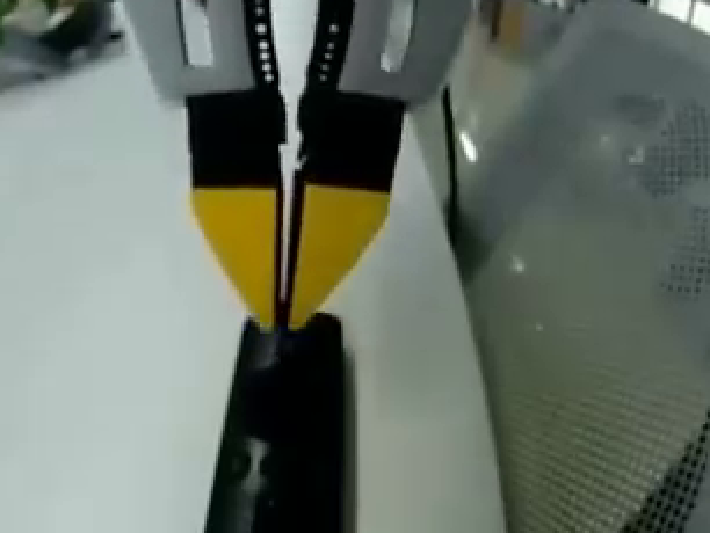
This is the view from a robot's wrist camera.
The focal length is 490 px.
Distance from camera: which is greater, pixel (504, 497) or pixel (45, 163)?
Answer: pixel (45, 163)
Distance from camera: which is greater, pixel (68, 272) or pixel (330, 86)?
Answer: pixel (68, 272)
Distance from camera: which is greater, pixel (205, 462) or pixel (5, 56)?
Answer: pixel (5, 56)
